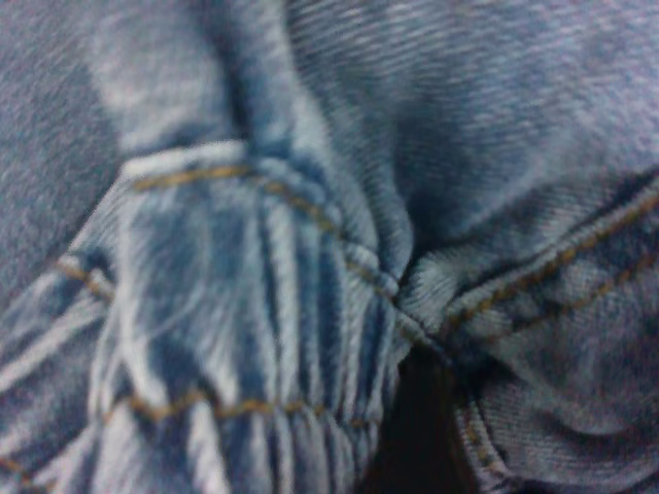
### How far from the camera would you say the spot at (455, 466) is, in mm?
about 85mm

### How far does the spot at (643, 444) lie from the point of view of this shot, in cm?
about 12.5cm

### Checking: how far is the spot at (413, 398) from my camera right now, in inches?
about 4.1in

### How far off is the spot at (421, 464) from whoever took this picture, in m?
about 0.086m

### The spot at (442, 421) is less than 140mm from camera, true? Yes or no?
yes

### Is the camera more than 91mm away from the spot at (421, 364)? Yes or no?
yes

